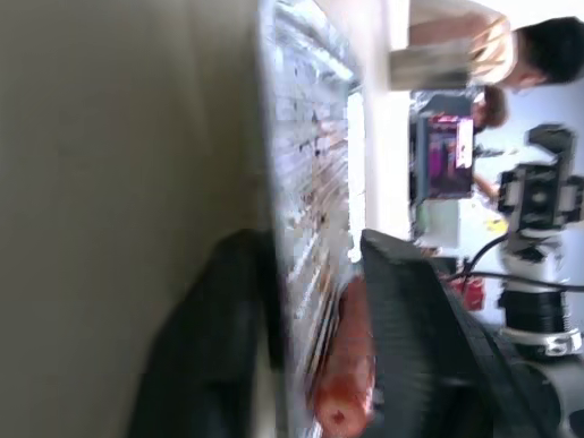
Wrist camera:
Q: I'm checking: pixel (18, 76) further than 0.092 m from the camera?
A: nope
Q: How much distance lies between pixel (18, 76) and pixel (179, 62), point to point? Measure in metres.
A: around 0.037 m
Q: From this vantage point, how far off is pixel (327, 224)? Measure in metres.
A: around 0.130 m
